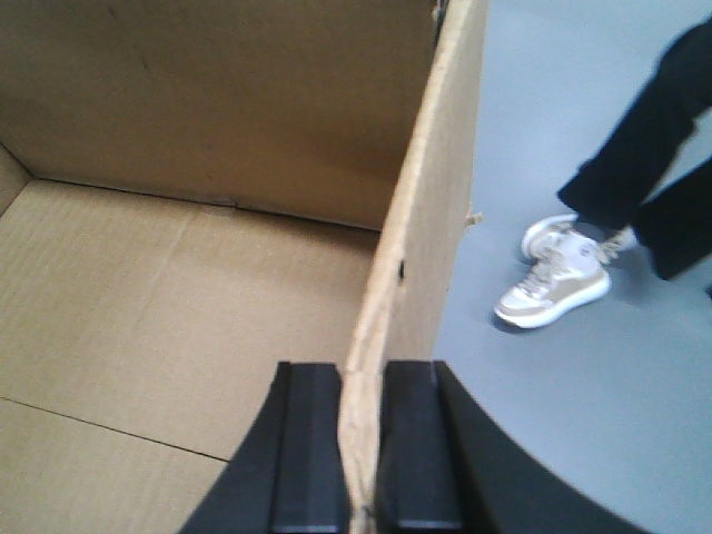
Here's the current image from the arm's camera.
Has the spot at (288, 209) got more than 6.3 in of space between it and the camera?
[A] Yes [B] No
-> [A]
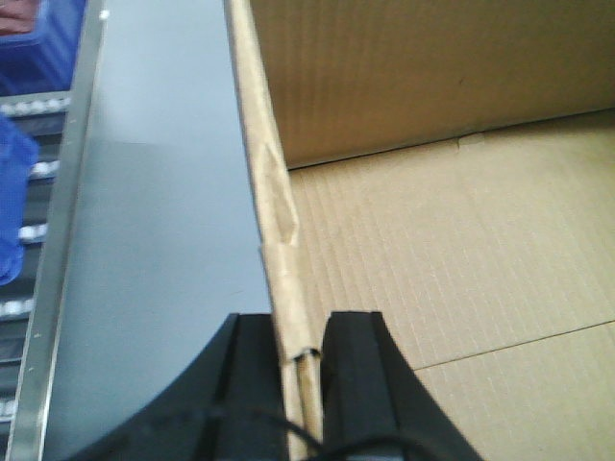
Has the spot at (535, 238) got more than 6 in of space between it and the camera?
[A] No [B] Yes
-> [B]
